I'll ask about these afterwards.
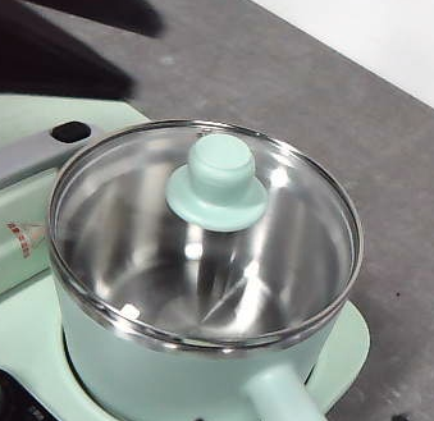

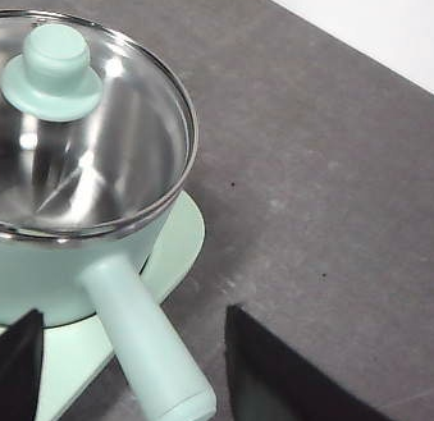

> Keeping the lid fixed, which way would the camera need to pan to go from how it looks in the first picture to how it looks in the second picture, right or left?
Right.
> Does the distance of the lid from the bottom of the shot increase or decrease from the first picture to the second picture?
Increase.
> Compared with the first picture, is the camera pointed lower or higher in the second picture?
Lower.
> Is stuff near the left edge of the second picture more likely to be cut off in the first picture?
No.
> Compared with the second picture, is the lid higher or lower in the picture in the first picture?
Lower.
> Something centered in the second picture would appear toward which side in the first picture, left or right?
Right.
